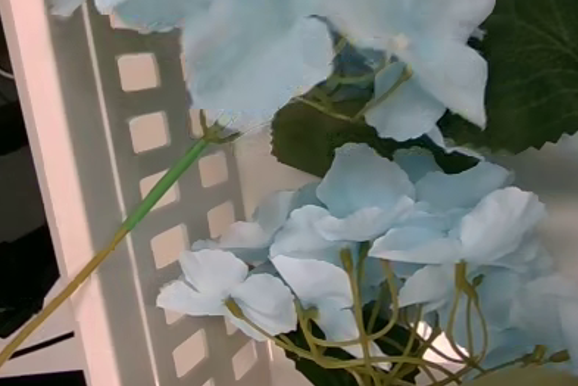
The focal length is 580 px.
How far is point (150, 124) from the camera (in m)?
0.242
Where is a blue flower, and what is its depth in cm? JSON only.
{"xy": [206, 282], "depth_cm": 20.7}
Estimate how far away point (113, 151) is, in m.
0.222
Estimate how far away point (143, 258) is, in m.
0.234
